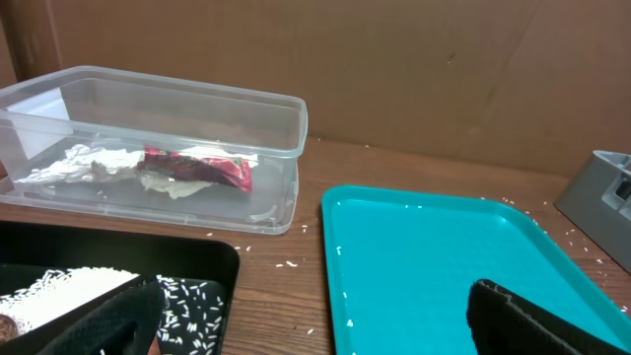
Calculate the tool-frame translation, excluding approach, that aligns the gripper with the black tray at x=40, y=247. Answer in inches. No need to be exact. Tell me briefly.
The gripper should go 9 inches left and 4 inches down.

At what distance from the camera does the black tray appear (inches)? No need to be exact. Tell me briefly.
Maybe 11 inches.

